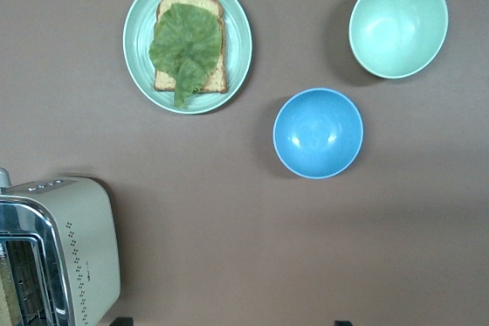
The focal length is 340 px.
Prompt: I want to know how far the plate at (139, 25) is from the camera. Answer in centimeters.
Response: That's 52.2 centimeters.

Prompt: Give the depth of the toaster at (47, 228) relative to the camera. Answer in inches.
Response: Depth: 17.2 inches.

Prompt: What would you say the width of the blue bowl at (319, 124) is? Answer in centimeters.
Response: Best guess: 13.5 centimeters.

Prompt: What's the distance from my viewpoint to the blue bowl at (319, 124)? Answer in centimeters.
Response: The blue bowl at (319, 124) sits about 54.9 centimeters away.

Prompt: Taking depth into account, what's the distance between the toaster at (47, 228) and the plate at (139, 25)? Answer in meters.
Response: About 0.335 meters.

